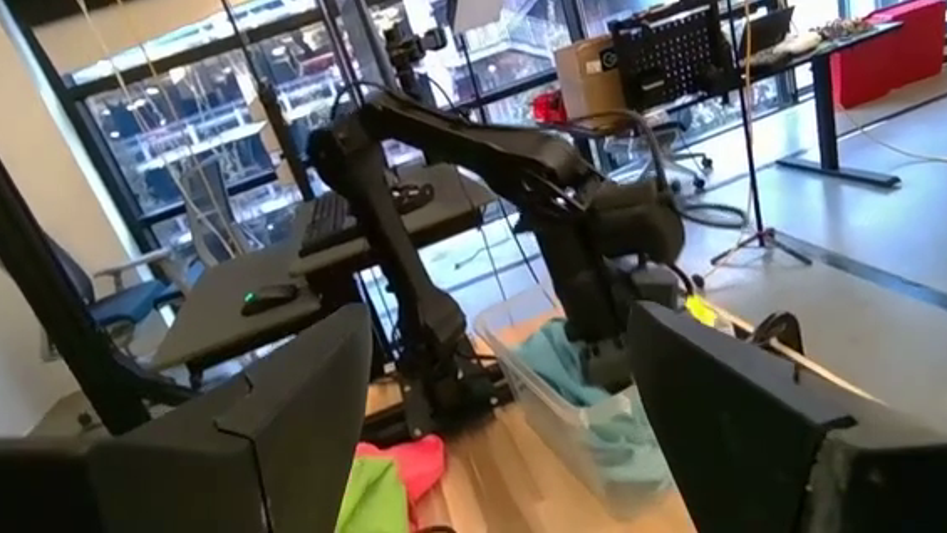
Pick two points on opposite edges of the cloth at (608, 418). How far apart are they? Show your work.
Physical span ≈ 18.5 cm
Opposite edges: (545, 326), (656, 487)
Span in the image = √((656 − 545)² + (487 − 326)²) = 196 px
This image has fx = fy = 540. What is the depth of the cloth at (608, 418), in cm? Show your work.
Depth = focal length × physical span / span in the image = 540 × 18.5 / 196 = 51.0 cm
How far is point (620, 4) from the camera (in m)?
3.723
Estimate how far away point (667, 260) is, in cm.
47.1
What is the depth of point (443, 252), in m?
3.734
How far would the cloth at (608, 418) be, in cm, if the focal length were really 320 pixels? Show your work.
Depth = focal length × physical span / span in the image = 320 × 18.5 / 196 = 30.2 cm
